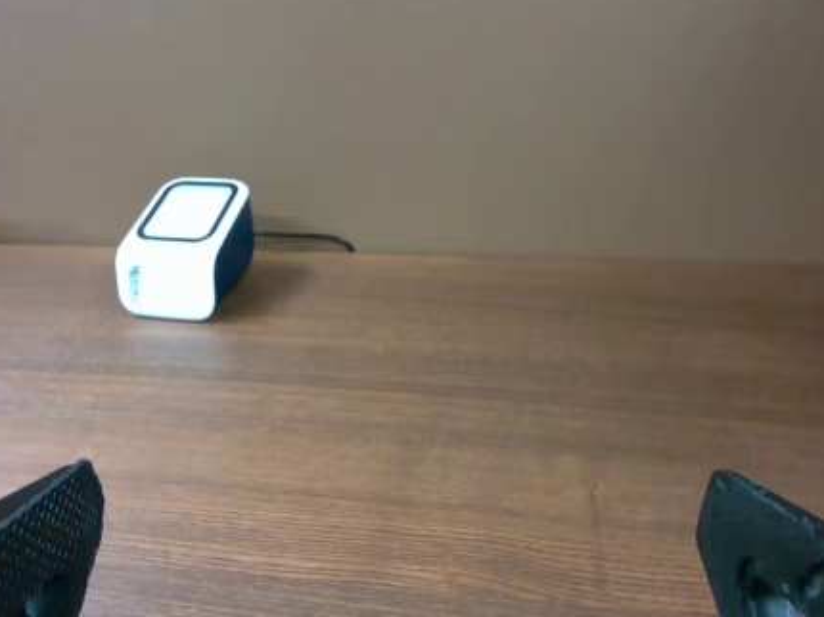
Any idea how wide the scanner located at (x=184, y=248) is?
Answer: About 0.108 meters.
